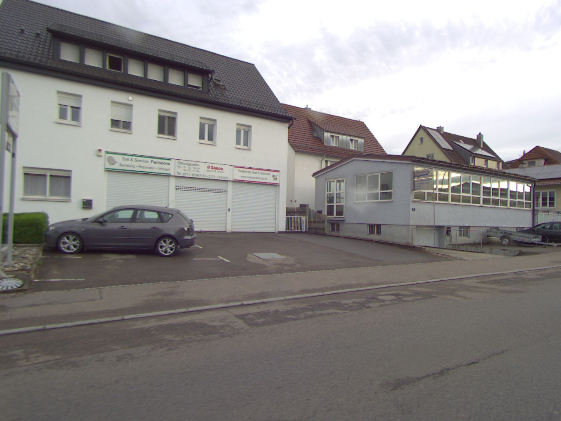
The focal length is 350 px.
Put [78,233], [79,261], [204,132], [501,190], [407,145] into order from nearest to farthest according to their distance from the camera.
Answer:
[79,261] < [78,233] < [204,132] < [501,190] < [407,145]

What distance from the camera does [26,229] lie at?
1069 cm

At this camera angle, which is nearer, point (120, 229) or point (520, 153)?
point (120, 229)

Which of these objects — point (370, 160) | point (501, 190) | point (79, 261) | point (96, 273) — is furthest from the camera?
point (501, 190)

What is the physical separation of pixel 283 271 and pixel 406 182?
12.6m

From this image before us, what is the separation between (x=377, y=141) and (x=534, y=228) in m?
18.3

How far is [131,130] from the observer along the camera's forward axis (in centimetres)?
1677

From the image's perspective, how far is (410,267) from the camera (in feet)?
33.7

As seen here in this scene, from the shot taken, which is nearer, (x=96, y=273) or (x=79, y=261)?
(x=96, y=273)

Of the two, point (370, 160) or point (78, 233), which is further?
point (370, 160)

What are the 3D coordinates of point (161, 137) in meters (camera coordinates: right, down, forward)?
(-5.96, -3.51, 17.46)

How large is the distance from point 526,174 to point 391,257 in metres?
26.9

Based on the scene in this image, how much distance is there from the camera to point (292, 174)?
2924 cm

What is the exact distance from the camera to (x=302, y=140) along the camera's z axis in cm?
3040

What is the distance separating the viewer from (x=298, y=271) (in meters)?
9.03

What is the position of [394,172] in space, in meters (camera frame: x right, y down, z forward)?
(6.65, -2.09, 19.91)

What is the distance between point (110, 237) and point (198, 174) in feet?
28.8

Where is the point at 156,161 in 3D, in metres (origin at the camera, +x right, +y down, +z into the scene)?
(-6.19, -2.32, 17.32)

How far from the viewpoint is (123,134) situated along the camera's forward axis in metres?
16.6

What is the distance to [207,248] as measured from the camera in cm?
1182

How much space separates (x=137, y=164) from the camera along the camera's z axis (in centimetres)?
1690

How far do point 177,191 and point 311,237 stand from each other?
7.38 metres

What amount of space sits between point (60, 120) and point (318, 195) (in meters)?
16.8
